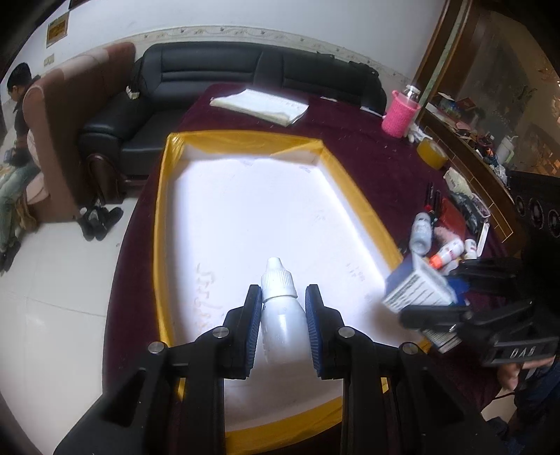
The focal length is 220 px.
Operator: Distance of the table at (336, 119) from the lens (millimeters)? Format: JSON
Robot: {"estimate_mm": 495}
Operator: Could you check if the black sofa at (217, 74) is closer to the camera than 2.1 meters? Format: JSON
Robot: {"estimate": true}
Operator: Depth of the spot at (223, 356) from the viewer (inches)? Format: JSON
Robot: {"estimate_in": 2.8}
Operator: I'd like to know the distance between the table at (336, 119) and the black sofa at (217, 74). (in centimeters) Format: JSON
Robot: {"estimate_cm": 102.9}
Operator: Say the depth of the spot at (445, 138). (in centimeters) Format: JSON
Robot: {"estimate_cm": 96.8}
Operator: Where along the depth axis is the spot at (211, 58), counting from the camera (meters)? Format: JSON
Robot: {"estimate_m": 0.936}
